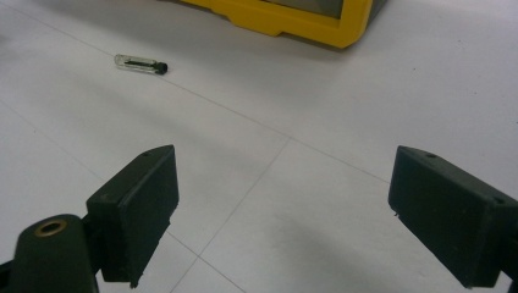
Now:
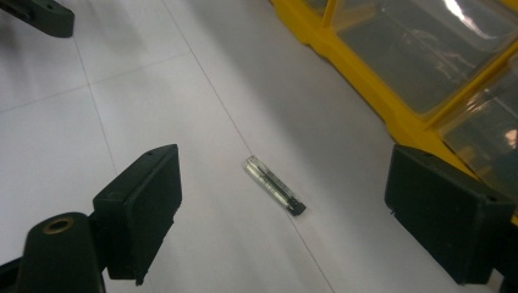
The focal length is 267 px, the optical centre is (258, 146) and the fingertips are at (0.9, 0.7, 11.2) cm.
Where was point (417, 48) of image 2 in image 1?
out of view
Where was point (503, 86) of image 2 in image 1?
out of view
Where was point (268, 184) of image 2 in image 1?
[135, 67]
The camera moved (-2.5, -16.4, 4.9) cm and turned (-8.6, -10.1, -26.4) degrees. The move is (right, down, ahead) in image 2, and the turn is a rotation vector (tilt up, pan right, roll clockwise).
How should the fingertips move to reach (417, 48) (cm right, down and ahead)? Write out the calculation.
Match in image 1: out of view, so can't triangulate
Depth ≈ 16.9 cm
Right of the camera ≈ 10.2 cm
Down from the camera ≈ -6.3 cm
Offset = (right, down, depth) - fingertips = (10.2, -6.3, 16.9) - (0.9, 0.7, 11.2) = (9.3, -7.0, 5.7) cm
Would closing now pinch that exact spot? no
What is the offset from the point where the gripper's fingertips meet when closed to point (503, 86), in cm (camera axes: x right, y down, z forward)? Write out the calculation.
Match in image 1: out of view, so can't triangulate
Depth ≈ 13.5 cm
Right of the camera ≈ 12.6 cm
Down from the camera ≈ -3.1 cm
Offset = (right, down, depth) - fingertips = (12.6, -3.1, 13.5) - (0.9, 0.7, 11.2) = (11.7, -3.8, 2.3) cm
Would closing now pinch that exact spot? no
